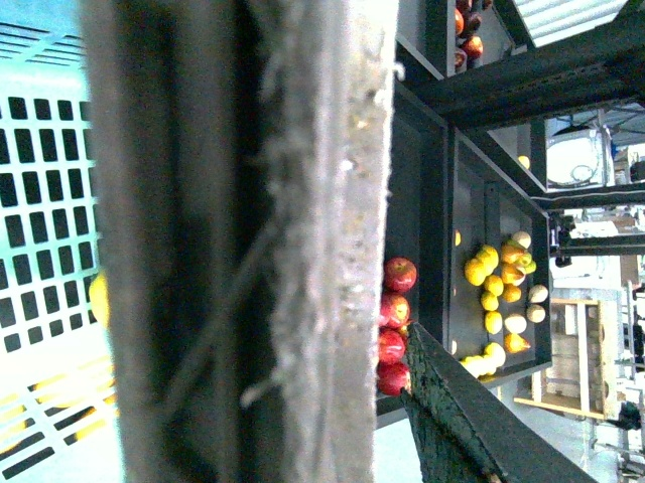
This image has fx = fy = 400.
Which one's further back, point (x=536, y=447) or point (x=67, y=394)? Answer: point (x=67, y=394)
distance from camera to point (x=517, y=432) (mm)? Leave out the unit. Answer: 65
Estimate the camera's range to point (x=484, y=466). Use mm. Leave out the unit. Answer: 63
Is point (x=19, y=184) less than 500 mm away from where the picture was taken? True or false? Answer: True
